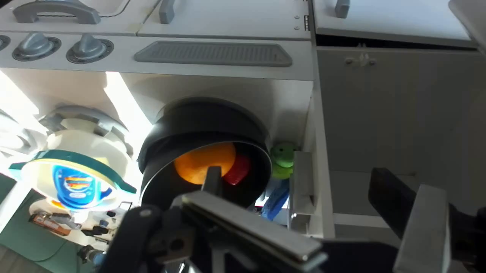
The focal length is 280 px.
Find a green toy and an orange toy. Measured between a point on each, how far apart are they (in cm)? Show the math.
Green toy: at (282, 151), depth ≈ 37.3 cm
Orange toy: at (216, 154), depth ≈ 33.3 cm
Gap across the image ≈ 8.4 cm
Depth gap = 37.3 - 33.3 = 4.0 cm
Straight-line distance = sqrt(gap across the image^2 + depth gap^2) = sqrt(8.4^2 + 4.0^2) = 9.3 cm
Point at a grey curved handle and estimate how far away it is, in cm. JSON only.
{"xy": [26, 11], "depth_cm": 41.0}
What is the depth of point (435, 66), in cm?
37.6
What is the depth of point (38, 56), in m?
0.356
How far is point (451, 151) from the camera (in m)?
0.455
